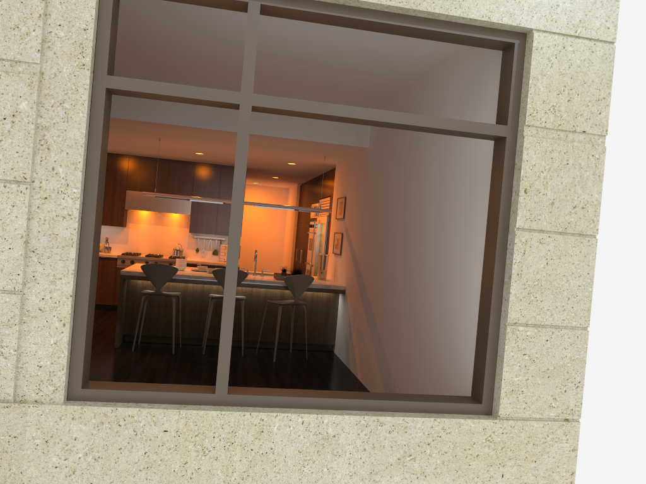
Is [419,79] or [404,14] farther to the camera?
[419,79]

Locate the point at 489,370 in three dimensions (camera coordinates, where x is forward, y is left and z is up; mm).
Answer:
(3212, -954, -741)

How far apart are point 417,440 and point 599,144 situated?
6.51 ft

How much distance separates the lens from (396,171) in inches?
212

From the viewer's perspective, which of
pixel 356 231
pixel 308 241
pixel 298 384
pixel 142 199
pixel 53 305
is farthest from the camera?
pixel 308 241

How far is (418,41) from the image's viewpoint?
4.05 m

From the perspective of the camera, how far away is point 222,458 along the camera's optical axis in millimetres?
2895

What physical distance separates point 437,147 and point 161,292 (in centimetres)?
372

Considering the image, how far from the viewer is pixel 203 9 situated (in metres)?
3.80

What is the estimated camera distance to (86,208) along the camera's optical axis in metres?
2.83

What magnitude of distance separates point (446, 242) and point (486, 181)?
673 mm

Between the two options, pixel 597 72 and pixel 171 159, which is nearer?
pixel 597 72

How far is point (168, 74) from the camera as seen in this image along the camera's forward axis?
5.56 metres

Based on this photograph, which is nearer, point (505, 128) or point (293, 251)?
point (505, 128)

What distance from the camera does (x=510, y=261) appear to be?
317 cm

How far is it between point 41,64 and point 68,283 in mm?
1084

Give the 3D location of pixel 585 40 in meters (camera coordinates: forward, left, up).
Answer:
(3.18, -1.49, 1.14)

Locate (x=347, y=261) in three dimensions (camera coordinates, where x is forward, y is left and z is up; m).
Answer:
(7.08, -0.31, -0.24)

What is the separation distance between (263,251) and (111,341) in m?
6.92

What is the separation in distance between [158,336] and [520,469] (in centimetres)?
502

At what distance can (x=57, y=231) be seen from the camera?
277cm

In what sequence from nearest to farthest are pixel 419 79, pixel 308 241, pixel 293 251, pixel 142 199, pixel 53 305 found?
1. pixel 53 305
2. pixel 419 79
3. pixel 142 199
4. pixel 308 241
5. pixel 293 251

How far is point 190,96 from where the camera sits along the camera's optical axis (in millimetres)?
2900
